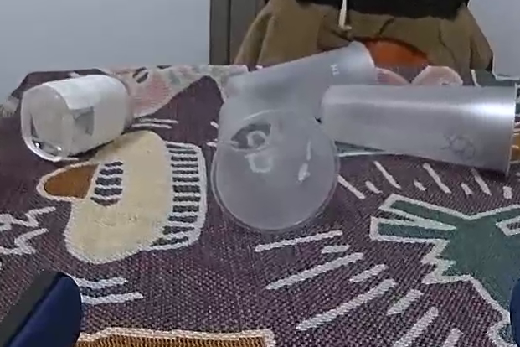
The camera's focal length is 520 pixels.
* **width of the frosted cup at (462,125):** 7 cm.
